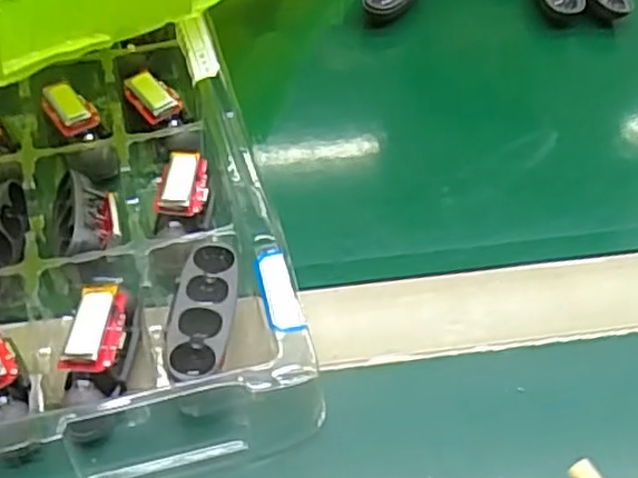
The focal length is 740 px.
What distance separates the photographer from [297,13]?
20.87 inches

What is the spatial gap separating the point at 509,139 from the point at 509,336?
135 millimetres

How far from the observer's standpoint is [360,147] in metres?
0.397

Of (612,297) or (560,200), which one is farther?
(560,200)

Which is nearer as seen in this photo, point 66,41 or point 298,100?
point 66,41

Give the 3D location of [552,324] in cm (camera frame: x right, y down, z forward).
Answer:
(10.0, 3.6, 32.0)

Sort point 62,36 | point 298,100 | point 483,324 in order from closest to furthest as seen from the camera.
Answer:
point 62,36 < point 483,324 < point 298,100

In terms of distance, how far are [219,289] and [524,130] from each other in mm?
211

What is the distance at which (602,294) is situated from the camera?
0.331m

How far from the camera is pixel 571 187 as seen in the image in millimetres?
388

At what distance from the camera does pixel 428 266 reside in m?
0.345

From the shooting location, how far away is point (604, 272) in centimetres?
33.9

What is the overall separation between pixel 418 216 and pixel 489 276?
50mm

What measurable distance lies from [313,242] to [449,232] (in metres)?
0.067

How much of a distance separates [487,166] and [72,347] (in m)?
0.233

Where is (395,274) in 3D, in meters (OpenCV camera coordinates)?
(0.035, 0.016, 0.341)

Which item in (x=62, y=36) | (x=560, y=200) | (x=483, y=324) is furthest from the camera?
(x=560, y=200)

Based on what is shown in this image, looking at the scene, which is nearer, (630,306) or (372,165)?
(630,306)

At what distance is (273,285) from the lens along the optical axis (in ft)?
0.926

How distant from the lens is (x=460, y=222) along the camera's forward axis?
363mm

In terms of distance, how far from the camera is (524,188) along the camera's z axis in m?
0.383

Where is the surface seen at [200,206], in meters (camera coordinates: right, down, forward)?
(-0.053, -0.015, 0.326)

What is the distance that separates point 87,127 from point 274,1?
22.5 centimetres
